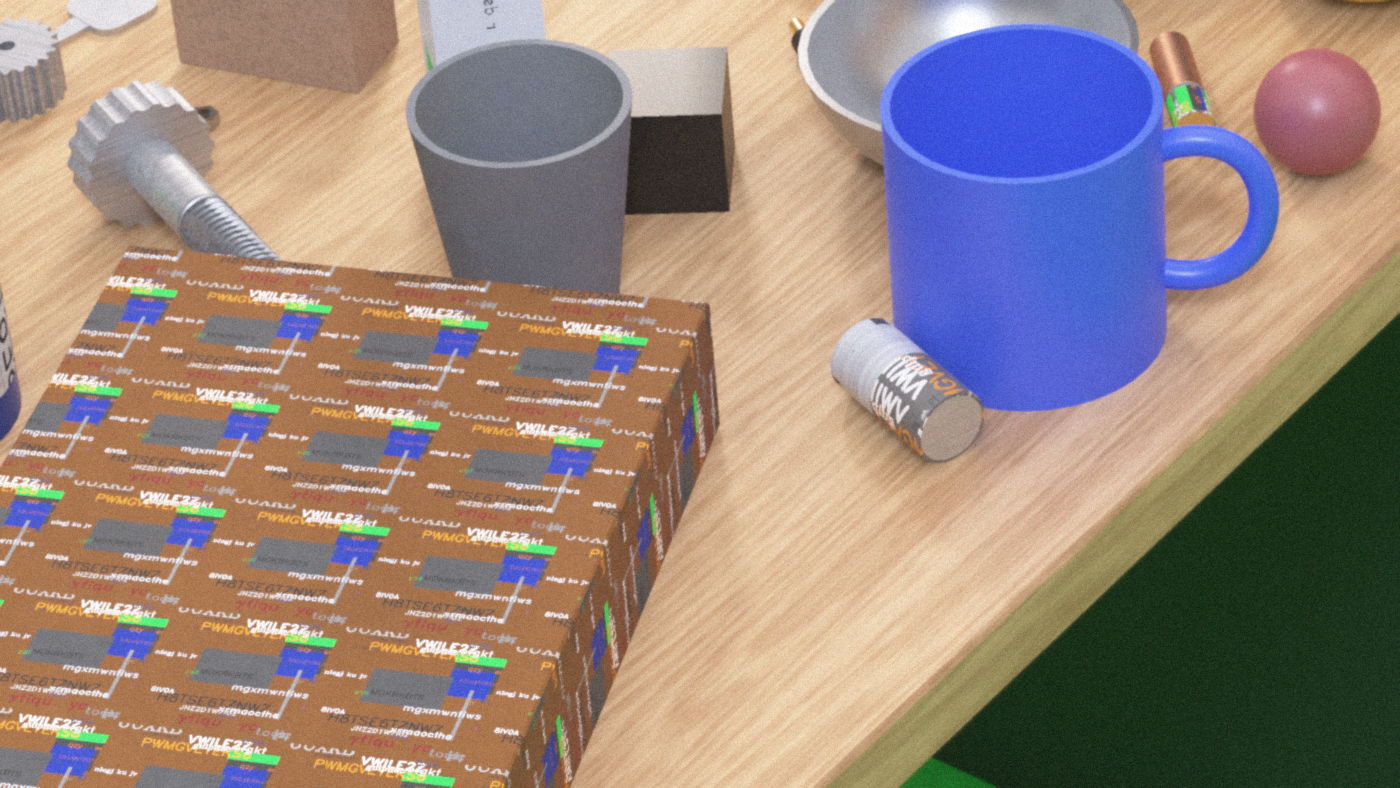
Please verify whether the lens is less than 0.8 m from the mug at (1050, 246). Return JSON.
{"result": false}

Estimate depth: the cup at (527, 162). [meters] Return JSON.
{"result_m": 1.64}

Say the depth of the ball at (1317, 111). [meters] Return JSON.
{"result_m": 1.71}

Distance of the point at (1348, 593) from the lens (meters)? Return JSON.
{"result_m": 2.28}

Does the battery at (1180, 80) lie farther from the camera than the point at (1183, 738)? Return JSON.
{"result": false}

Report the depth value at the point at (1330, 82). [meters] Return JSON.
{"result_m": 1.72}

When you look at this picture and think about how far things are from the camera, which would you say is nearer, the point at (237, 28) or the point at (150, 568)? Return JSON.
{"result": "point at (150, 568)"}

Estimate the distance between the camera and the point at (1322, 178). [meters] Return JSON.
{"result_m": 1.74}

